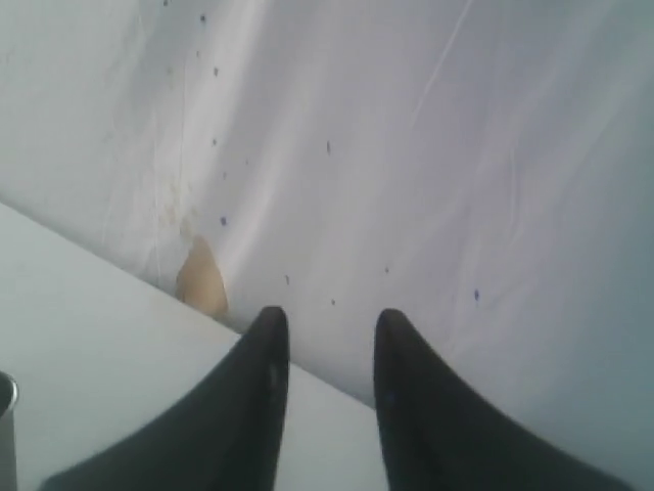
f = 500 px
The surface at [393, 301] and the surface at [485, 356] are 11.5 cm apart.
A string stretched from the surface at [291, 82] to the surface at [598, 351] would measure 42.8 cm.
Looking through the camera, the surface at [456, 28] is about 47.4 cm away.
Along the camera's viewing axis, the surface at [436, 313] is 56.3 cm out.
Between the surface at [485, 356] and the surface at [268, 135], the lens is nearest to the surface at [485, 356].
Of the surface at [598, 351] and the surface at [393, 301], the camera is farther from the surface at [393, 301].
